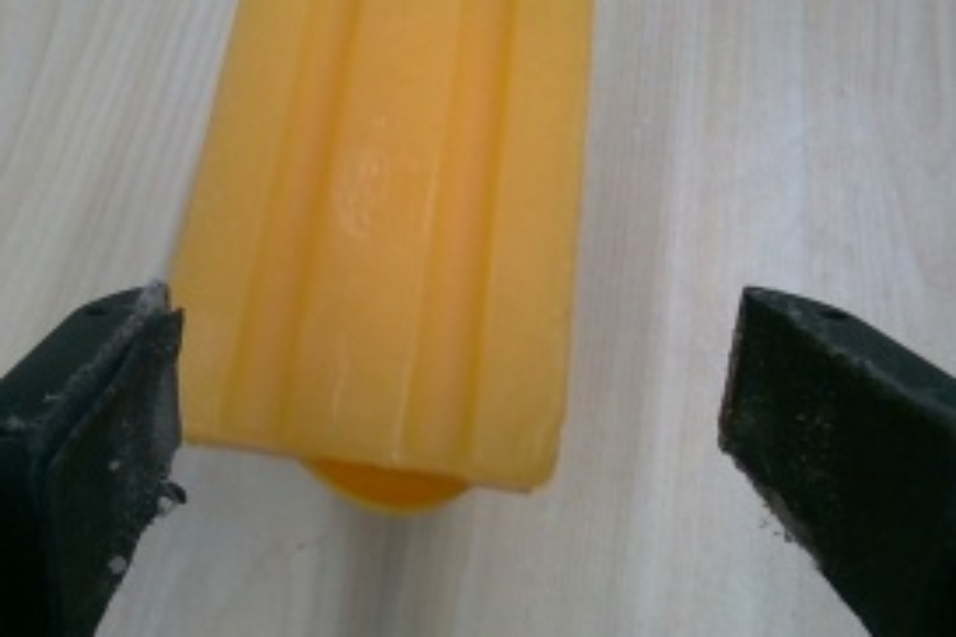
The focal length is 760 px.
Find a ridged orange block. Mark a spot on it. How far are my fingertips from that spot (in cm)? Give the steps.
Where the fingertips would meet: pixel (450, 334), depth ≈ 11.4 cm
Ridged orange block: pixel (376, 257), depth ≈ 13.1 cm
Forward = object depth − fingertip depth = 13.1 − 11.4 = 1.7 cm
Right of the fingertips ≈ -1.1 cm
Down from the fingertips ≈ -1.2 cm
Total distance = √(forward² + right² + down²) = √(1.7² + (-1.1)² + (-1.2)²) = 2.4 cm
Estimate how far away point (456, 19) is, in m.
0.146
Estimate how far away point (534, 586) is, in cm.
19.2
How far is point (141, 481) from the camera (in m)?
0.084
